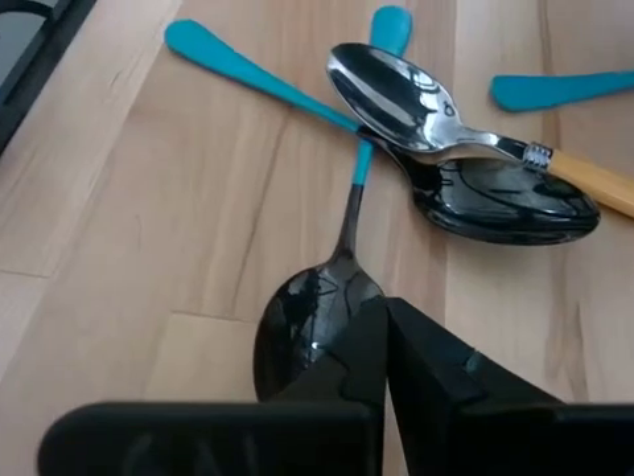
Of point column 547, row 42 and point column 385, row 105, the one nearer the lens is point column 385, row 105.
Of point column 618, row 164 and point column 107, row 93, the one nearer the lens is point column 618, row 164.
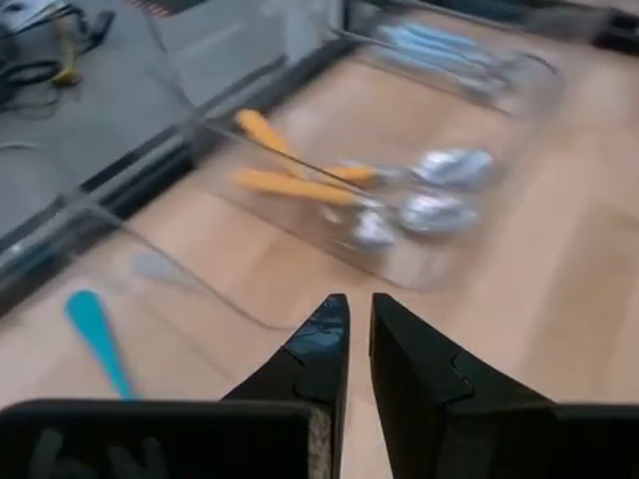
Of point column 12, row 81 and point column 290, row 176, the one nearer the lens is point column 290, row 176.
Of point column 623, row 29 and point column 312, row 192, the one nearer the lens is point column 312, row 192.
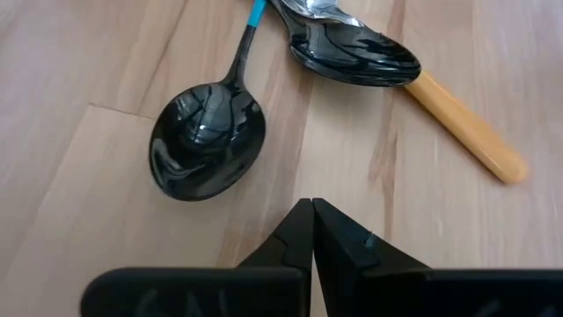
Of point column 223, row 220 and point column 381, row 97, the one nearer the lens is point column 223, row 220.
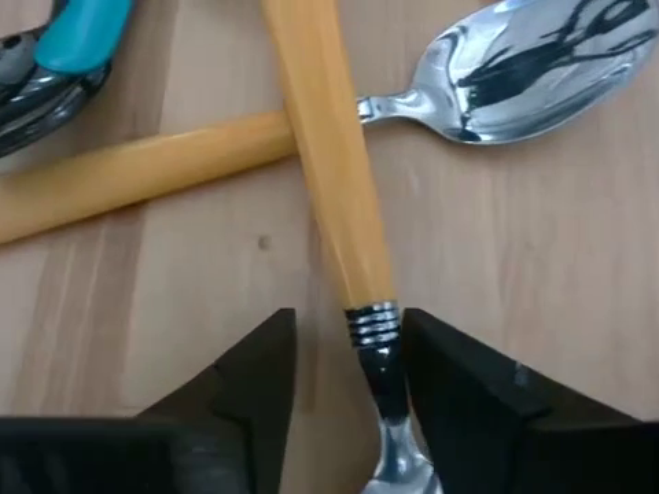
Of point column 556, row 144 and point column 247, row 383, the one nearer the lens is point column 247, row 383.
